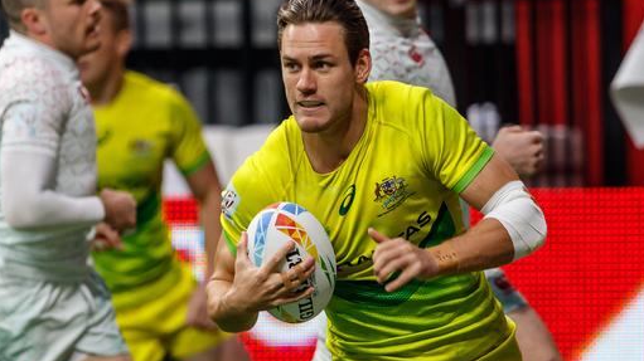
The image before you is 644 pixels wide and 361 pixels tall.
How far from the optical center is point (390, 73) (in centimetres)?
1264

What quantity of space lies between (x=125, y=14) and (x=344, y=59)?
18.3ft

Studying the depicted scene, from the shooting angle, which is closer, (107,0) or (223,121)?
(107,0)

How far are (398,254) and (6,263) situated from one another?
11.9 ft

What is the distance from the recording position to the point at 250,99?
917 inches

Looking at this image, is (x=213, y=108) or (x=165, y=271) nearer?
(x=165, y=271)

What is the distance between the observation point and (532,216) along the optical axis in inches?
411

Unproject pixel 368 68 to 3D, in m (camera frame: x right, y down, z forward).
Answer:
(0.14, -0.34, 10.88)

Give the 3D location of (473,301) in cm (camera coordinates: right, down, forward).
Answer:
(47, 37, 1106)

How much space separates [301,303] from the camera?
10.4 meters

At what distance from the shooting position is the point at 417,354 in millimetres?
10929

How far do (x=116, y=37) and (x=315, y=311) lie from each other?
18.5ft

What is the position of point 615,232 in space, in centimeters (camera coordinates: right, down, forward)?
(142, 25, 1732)

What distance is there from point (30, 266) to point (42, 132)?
2.81ft

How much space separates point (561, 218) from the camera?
1738 cm

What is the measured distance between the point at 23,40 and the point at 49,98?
585 millimetres

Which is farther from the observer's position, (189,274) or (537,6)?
(537,6)

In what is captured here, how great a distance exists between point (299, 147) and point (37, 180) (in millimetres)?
1547

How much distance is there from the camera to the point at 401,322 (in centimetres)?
1095

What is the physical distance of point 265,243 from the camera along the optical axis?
10.3 metres

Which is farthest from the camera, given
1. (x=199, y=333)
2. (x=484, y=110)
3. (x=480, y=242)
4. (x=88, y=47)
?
(x=484, y=110)

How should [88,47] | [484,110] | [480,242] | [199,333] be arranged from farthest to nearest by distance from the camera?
[484,110], [199,333], [88,47], [480,242]

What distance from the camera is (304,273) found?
10108 mm
